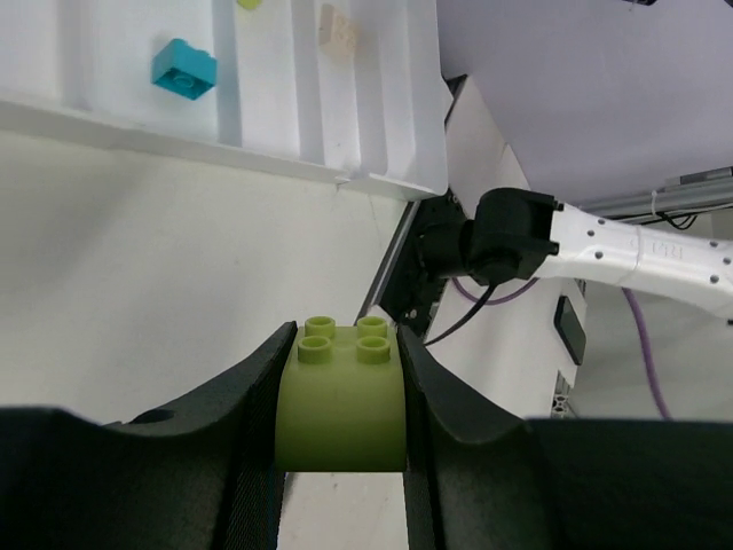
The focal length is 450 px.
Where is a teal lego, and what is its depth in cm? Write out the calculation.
Position in the image: (183, 67)
Edges: (155, 56), (215, 81)
Size in the image = √((215 − 155)² + (81 − 56)²) = 65 px
Real size ≈ 4.2 cm
Depth = focal length × real size / size in the image = 450 × 4.2 / 65 = 29.1 cm
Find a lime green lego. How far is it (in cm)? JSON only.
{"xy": [341, 401], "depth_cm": 10.7}
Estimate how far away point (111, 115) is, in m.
0.29
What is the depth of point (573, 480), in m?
0.03
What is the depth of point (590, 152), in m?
0.68
